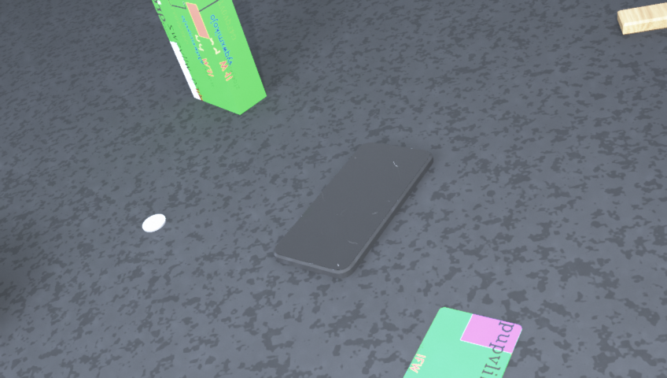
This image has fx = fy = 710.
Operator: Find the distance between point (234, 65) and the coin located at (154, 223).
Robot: 18.5 cm
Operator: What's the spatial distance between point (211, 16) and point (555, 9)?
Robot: 34.8 cm
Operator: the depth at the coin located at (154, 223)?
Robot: 61.2 cm
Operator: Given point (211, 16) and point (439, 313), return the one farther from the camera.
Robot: point (211, 16)
